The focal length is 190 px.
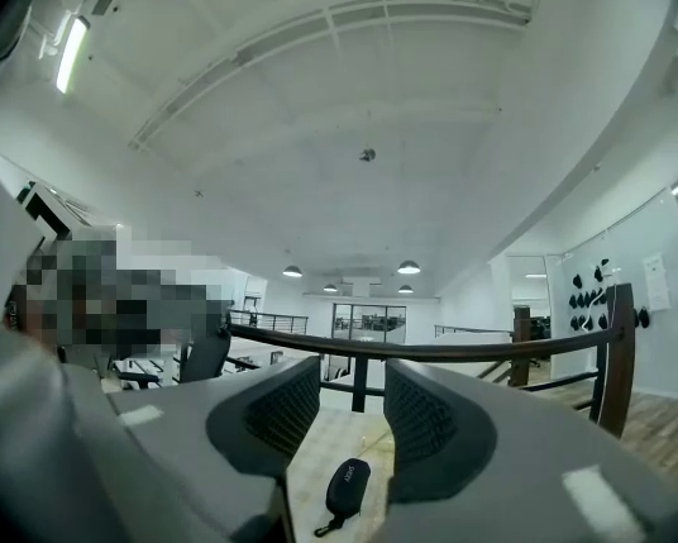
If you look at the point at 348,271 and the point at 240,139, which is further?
the point at 348,271

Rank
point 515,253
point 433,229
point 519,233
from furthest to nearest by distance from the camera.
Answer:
point 433,229, point 515,253, point 519,233

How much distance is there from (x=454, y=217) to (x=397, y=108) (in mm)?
2535

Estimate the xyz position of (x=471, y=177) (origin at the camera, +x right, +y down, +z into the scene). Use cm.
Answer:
(218.6, -157.5, 255.1)

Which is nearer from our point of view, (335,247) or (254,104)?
(254,104)

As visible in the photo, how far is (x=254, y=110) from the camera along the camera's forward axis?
203.4 centimetres

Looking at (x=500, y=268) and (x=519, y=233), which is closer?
(x=519, y=233)

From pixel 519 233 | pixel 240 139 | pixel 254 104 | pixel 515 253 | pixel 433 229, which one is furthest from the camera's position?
pixel 433 229

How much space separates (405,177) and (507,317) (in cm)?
294.1

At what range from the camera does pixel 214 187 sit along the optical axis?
333.3 cm

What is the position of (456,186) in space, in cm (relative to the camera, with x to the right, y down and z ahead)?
(202.9, -149.3, 280.5)

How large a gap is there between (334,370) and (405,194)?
5349mm

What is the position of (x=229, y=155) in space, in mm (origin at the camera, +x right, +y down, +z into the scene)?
(-1855, -1908, 2681)

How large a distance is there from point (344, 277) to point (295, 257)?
1.79 metres

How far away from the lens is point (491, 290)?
276.3 centimetres

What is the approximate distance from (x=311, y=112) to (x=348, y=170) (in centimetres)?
107.3

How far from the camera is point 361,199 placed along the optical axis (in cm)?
345.5

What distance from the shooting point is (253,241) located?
4.77 metres

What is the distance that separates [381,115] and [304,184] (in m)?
1.75

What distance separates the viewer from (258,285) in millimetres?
5950

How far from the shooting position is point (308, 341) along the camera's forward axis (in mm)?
934

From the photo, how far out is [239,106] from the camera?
1.96m

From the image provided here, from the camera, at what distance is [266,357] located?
4956 mm
